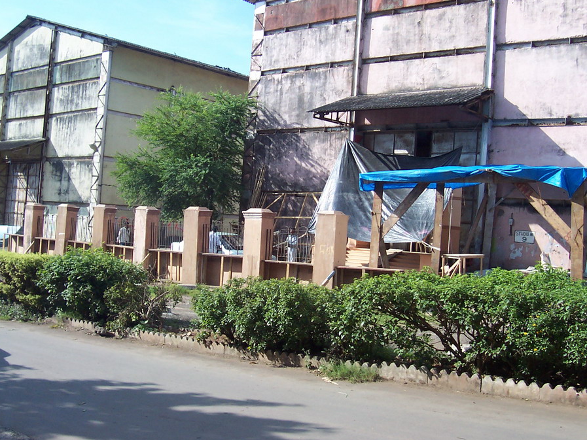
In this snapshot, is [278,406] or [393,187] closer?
[278,406]

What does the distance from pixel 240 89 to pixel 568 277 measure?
96.4ft

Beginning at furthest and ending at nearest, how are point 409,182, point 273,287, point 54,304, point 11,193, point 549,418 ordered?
point 11,193 > point 409,182 > point 54,304 > point 273,287 > point 549,418

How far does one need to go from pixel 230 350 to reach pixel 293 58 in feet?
55.7

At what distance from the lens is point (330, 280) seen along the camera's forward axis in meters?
14.8

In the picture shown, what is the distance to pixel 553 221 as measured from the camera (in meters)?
12.4

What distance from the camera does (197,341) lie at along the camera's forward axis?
10.0 m

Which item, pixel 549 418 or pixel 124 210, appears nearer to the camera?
pixel 549 418

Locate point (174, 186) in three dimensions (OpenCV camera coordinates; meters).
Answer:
(-4.75, -1.36, 24.95)

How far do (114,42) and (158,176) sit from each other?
8143 mm

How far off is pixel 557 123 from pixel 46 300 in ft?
49.5

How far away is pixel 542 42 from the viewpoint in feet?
63.1

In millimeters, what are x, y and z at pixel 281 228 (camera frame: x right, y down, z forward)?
(-457, 330, 24299)

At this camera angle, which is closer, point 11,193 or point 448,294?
point 448,294

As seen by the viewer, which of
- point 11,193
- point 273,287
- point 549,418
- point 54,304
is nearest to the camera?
point 549,418

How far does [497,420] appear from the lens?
250 inches

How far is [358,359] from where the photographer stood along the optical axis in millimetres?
8516

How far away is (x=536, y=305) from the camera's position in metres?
7.08

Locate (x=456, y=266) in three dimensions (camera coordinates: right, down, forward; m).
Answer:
(4.03, 1.15, 15.48)

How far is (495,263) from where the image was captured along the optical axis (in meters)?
19.7

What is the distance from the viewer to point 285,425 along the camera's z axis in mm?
6135

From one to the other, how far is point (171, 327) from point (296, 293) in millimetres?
3898

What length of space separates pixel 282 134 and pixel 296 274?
9727mm
